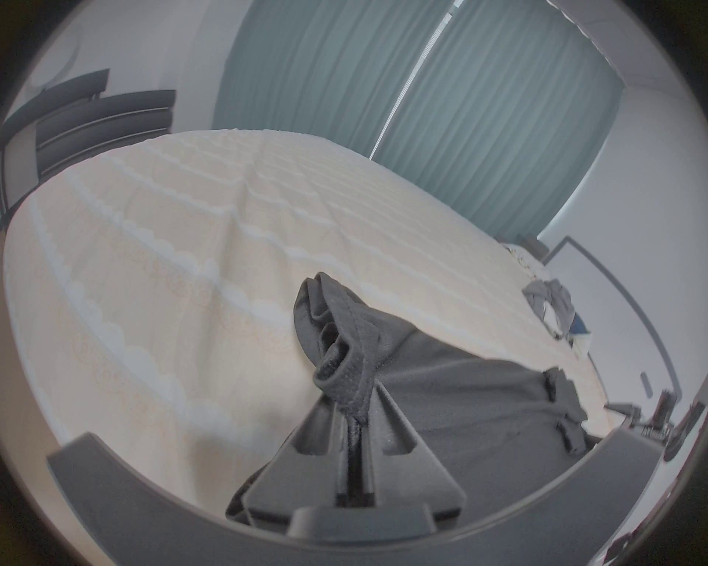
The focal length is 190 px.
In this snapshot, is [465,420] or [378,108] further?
[378,108]

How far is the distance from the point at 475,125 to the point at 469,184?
47.9 cm

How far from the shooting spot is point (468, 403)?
133mm

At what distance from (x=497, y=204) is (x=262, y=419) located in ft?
6.444

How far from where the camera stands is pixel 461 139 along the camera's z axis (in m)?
1.109

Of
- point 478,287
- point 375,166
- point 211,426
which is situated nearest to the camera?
point 211,426

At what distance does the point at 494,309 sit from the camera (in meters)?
0.315

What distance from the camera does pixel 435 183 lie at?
1.370m

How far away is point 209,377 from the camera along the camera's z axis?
0.083 meters

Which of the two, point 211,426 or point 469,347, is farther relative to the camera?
point 469,347

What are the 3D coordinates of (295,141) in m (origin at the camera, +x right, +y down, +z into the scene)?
(-0.222, -0.556, 0.625)

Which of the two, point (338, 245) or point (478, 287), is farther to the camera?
point (478, 287)

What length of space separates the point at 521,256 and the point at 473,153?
860mm

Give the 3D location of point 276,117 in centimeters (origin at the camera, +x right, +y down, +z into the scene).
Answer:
(-64.7, -141.5, 123.9)

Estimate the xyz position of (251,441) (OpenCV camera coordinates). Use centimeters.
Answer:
(-5.0, 7.9, 7.1)

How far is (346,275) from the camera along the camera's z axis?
0.191 metres

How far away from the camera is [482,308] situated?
0.293 m

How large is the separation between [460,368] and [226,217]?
0.883ft

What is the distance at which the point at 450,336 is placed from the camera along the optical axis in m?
0.201

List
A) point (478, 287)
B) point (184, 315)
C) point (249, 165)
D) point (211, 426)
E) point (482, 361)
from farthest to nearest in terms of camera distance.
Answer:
1. point (478, 287)
2. point (249, 165)
3. point (482, 361)
4. point (184, 315)
5. point (211, 426)

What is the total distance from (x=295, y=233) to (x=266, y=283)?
0.082 m

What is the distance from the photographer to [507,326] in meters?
0.296

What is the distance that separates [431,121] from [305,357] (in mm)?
1697
